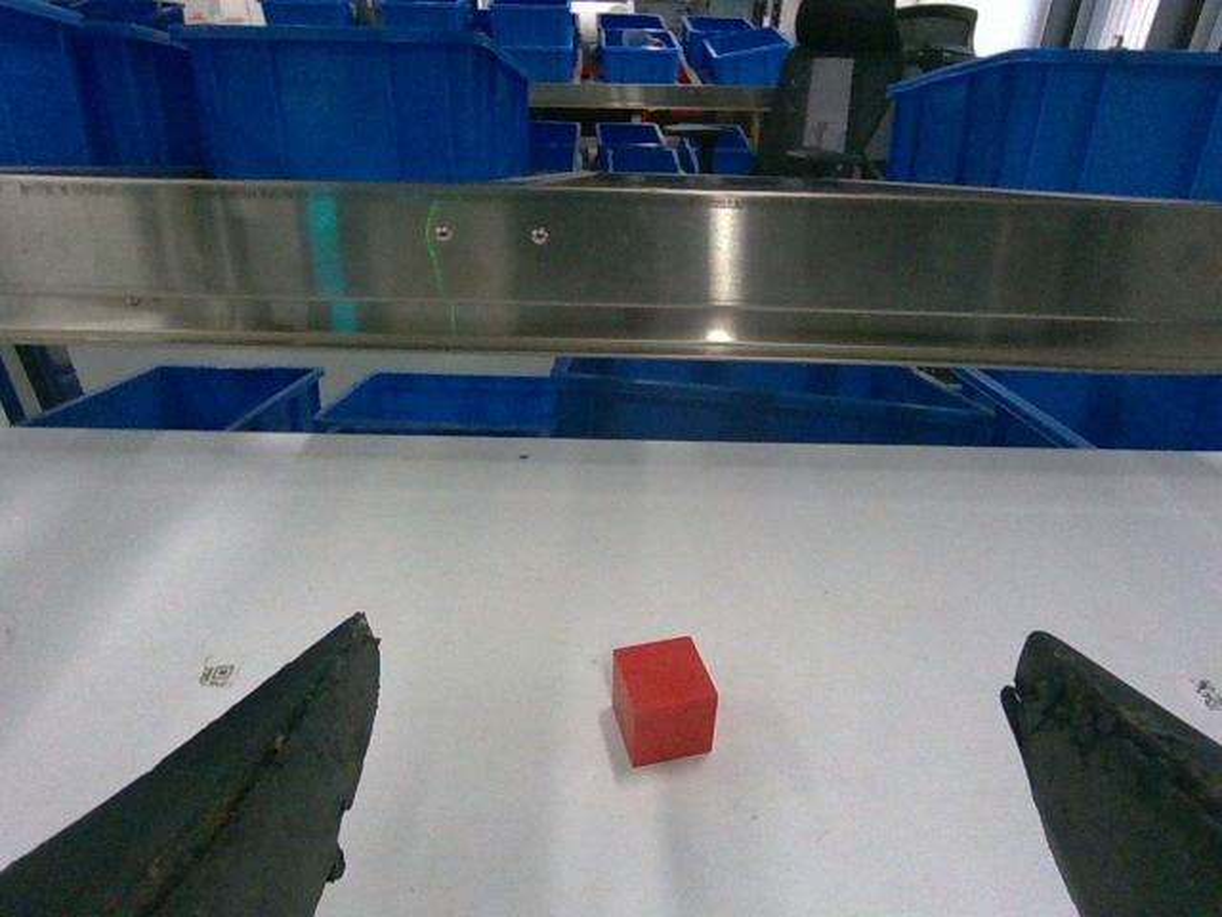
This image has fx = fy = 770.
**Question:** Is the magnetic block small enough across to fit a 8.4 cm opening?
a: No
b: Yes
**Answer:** b

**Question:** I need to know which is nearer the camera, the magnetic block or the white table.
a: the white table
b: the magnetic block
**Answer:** b

